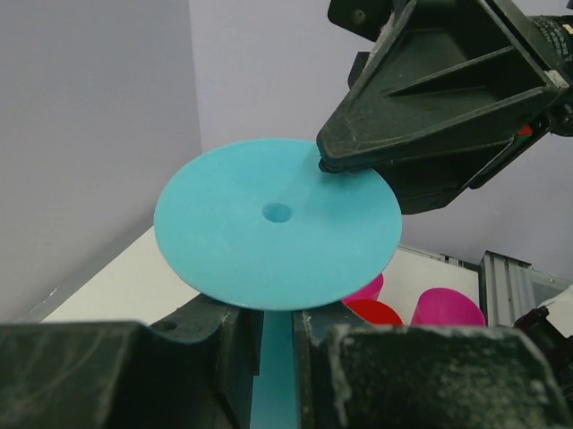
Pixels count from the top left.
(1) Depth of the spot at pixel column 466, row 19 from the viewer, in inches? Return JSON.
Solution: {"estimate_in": 5.4}
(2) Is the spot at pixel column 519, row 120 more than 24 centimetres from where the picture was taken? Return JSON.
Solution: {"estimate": false}
